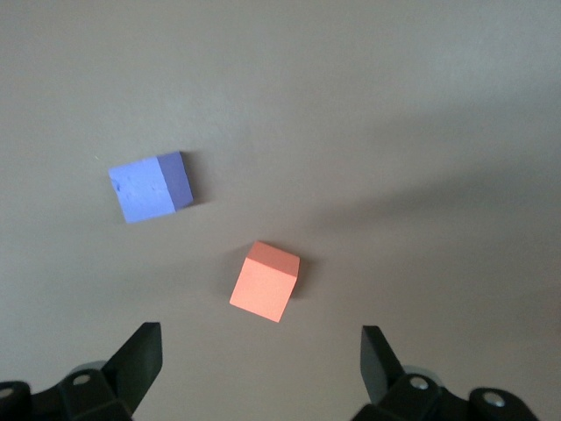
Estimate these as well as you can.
Depth estimate for the loose purple block at pixel [152, 187], please. Roughly is fine. 357 mm, roughly.
Which one is farther, camera-wise: the loose orange block at pixel [265, 283] or the point at [50, 308]? The point at [50, 308] is more distant.
Is it the case that the point at [331, 345] lies farther from the camera than the point at [310, 84]? yes
